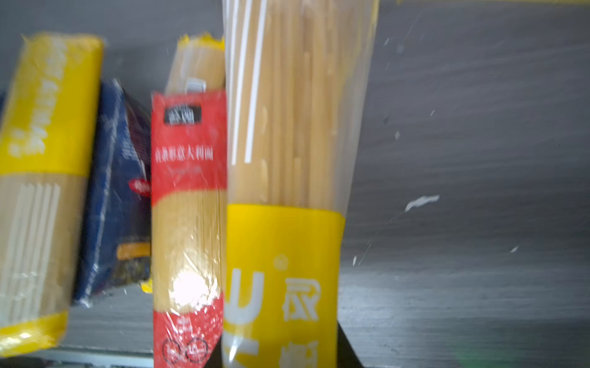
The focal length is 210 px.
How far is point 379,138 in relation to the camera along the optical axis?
0.242 m

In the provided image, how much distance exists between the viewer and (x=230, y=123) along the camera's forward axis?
2.66 inches

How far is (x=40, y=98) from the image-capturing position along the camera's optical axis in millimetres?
177

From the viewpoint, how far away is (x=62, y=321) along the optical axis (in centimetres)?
15.0

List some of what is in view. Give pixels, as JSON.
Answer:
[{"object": "held bag", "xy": [287, 127]}]

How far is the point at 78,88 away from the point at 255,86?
0.235 m

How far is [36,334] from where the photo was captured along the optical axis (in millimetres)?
140

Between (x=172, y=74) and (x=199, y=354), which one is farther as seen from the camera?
(x=172, y=74)

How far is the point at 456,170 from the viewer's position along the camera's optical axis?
22.9 centimetres

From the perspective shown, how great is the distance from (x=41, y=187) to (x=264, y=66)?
0.225 m

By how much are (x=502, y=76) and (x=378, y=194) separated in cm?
17.3

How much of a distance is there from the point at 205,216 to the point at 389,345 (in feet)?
0.724

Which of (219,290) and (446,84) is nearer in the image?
(219,290)

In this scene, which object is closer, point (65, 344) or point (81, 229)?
point (81, 229)

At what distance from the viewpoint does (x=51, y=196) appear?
16.1cm

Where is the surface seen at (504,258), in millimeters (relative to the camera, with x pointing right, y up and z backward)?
(200, -67, -213)

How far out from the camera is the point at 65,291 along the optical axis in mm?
155

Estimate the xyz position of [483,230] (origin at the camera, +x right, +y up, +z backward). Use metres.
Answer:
(0.185, -0.043, -0.218)
